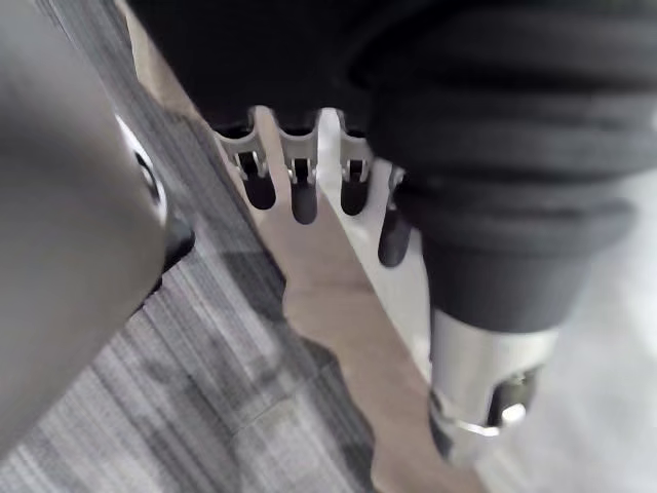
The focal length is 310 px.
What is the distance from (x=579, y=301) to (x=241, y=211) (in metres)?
0.50

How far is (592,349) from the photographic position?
0.13 m

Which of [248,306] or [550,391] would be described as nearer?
[550,391]

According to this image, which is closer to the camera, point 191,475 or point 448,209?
point 448,209

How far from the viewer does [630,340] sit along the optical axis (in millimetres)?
118

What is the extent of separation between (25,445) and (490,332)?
24.31 inches

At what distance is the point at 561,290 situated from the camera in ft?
0.18

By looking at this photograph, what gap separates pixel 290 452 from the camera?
525 millimetres

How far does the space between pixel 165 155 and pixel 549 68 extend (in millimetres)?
570

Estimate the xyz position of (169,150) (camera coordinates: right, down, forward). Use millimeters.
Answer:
(-274, -171, 504)

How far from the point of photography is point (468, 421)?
67 mm

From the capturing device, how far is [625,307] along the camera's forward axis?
0.379 feet

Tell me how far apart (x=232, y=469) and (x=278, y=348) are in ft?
0.64

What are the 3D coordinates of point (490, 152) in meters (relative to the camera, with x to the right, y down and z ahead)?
(0.024, -0.016, 0.048)

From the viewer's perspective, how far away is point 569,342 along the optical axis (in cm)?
13.0

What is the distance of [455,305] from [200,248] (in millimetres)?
506

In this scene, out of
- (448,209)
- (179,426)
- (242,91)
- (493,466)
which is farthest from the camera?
(179,426)

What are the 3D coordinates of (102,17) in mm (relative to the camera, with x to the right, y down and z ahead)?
(-383, -385, 496)

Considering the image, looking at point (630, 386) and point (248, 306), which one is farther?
point (248, 306)

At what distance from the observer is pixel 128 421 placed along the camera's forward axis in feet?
1.48

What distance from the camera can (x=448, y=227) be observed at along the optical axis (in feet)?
0.18

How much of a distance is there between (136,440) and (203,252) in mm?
290

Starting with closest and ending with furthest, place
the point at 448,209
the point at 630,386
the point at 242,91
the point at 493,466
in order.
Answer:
the point at 448,209
the point at 242,91
the point at 630,386
the point at 493,466
